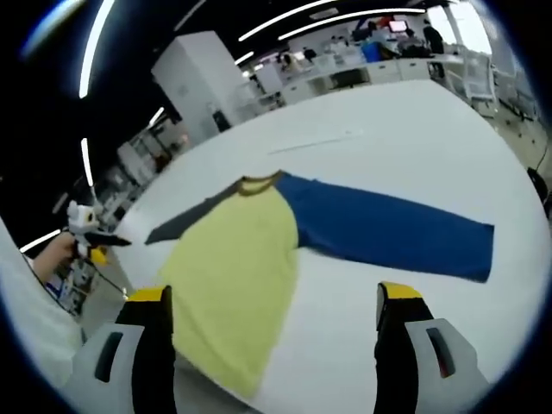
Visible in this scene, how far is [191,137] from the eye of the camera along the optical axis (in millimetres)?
3221

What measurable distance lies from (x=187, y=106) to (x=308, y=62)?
433.5 centimetres

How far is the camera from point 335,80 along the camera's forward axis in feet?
8.112

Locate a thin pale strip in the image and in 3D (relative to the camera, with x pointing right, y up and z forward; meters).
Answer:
[319, 142], at (0.128, 0.179, 0.478)

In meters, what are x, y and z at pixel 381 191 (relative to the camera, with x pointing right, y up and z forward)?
(0.179, 0.026, 0.266)

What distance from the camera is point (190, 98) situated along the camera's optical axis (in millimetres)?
2569

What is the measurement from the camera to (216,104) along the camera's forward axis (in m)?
2.528

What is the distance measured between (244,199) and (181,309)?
0.288m

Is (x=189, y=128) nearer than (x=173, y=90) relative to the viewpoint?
No

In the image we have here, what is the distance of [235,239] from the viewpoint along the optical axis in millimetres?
351

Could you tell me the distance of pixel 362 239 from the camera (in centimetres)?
22.5

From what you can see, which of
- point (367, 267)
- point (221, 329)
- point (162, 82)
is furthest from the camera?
point (162, 82)

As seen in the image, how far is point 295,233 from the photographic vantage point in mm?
282

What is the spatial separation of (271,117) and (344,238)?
3.000ft

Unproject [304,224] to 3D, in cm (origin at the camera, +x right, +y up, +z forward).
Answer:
(4.9, -2.9, 29.1)

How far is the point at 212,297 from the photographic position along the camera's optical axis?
27.1 centimetres

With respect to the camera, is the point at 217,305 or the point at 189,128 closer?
the point at 217,305

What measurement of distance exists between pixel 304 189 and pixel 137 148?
6.276 meters
